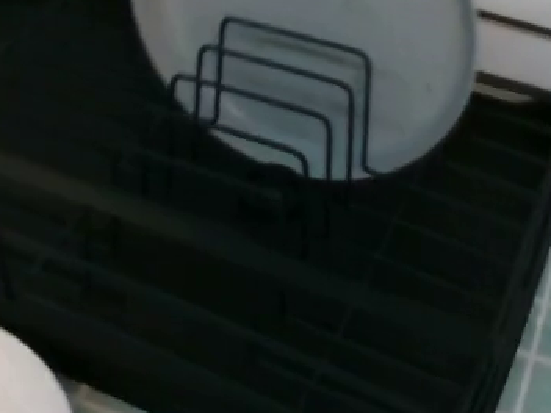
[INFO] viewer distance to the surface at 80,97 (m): 0.57
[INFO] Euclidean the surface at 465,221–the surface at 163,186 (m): 0.17
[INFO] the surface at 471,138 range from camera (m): 0.56
